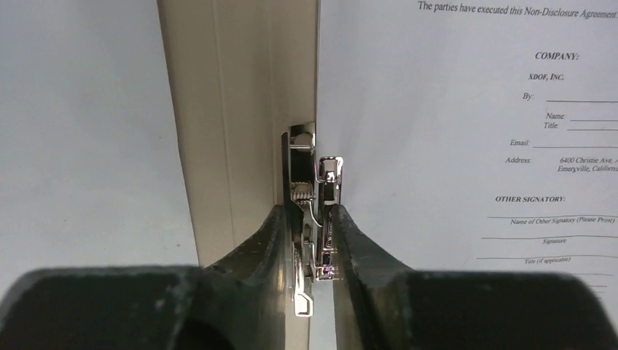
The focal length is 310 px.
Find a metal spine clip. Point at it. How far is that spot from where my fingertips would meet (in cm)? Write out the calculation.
Where the fingertips would meet: pixel (310, 212), depth ≈ 14.9 cm
Metal spine clip: pixel (307, 181), depth ≈ 13.4 cm
Ahead = object depth - fingertip depth = 13.4 - 14.9 = -1.5 cm
Right of the fingertips ≈ -0.1 cm
Down from the fingertips ≈ -1.5 cm
Total distance = √(ahead² + right² + down²) = √((-1.5)² + (-0.1)² + (-1.5)²) = 2.1 cm
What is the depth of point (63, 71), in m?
0.122
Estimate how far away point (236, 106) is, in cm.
12.6
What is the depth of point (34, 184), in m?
0.137
